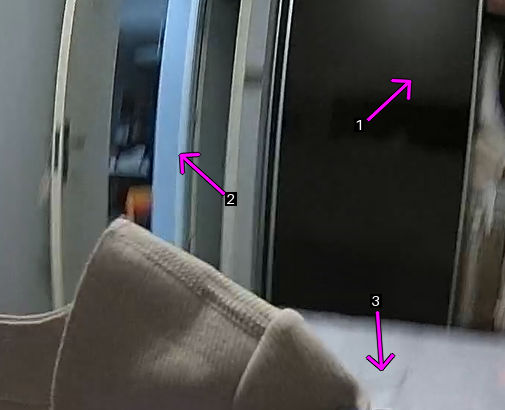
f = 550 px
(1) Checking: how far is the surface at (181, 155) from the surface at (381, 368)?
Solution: Around 2.93 m
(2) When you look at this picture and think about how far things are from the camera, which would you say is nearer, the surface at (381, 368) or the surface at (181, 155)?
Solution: The surface at (381, 368)
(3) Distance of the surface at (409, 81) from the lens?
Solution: Around 2.52 m
